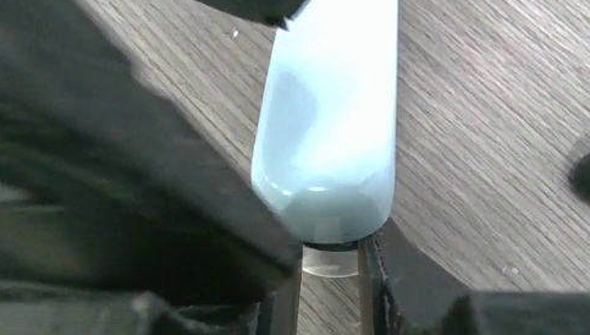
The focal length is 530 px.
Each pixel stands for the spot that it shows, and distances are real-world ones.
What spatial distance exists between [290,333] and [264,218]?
74mm

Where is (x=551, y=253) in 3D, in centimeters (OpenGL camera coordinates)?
(7.7, -2.6, -15.3)

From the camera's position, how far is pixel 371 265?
0.104 metres

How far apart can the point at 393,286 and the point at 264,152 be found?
1.65 inches

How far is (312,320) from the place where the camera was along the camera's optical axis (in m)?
0.158

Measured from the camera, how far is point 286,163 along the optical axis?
0.358ft

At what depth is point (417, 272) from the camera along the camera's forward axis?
9.0 centimetres

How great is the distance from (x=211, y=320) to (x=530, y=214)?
0.121 m

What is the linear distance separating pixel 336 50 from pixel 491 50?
7.3 centimetres

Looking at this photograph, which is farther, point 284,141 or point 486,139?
point 486,139

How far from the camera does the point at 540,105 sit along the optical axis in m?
0.163

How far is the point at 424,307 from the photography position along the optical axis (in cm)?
7.3

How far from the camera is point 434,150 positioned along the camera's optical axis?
16.4cm

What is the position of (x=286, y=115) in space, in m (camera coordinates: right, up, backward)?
(-0.002, 0.011, -0.115)

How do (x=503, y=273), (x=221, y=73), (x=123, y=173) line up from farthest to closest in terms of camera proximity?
(x=221, y=73), (x=503, y=273), (x=123, y=173)

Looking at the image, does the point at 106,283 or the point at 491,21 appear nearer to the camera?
the point at 106,283

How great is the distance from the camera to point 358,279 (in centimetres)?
15.7

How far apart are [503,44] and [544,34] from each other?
0.014m

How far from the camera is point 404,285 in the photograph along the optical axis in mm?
84

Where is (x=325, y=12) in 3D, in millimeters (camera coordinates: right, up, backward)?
(8, 38, -128)

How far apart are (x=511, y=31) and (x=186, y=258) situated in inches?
5.90

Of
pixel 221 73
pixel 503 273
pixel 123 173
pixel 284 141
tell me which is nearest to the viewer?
pixel 123 173

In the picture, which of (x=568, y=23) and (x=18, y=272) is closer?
(x=18, y=272)
